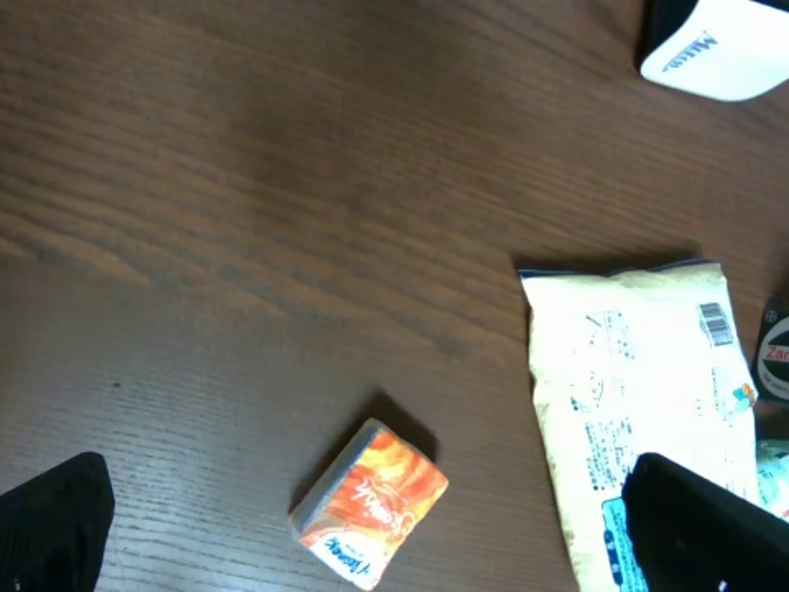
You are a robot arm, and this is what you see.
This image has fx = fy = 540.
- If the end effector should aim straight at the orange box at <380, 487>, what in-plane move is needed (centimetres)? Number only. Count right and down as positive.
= (0.9, 13.8)
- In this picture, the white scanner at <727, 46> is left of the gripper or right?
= right
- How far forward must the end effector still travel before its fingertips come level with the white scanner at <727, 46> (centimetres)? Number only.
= 26.2
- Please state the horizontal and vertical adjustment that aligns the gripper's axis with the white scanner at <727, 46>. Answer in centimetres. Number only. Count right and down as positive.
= (20.7, -6.8)
